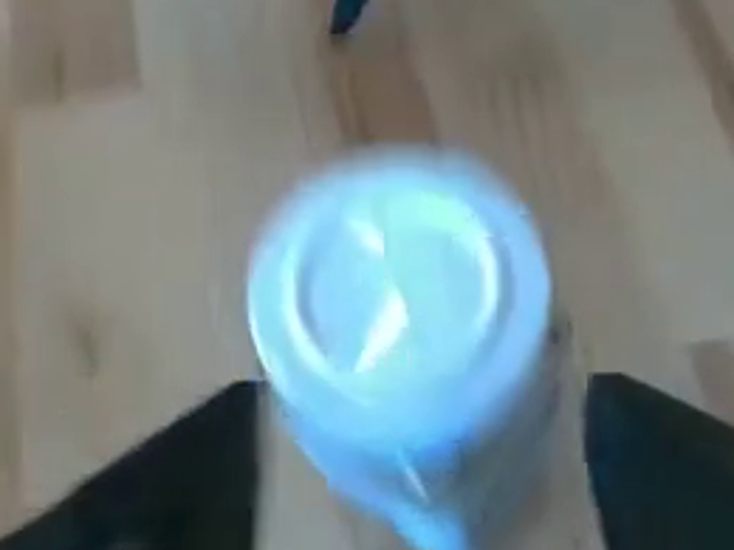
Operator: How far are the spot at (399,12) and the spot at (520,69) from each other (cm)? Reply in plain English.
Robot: Best guess: 4.5 cm.
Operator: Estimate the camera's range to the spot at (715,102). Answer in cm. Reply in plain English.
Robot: That's 26.3 cm.
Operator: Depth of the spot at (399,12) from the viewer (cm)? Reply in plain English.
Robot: 29.1 cm, roughly.
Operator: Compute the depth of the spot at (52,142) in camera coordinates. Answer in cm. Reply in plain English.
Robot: I'd estimate 28.8 cm.
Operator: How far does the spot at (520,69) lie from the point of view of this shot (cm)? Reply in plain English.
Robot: The spot at (520,69) sits about 27.6 cm away.
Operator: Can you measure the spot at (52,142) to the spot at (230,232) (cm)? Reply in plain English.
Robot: My estimate is 7.1 cm.
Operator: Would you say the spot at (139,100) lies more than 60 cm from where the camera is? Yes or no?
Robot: No
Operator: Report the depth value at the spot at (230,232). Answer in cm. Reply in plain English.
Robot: Maybe 26.5 cm.
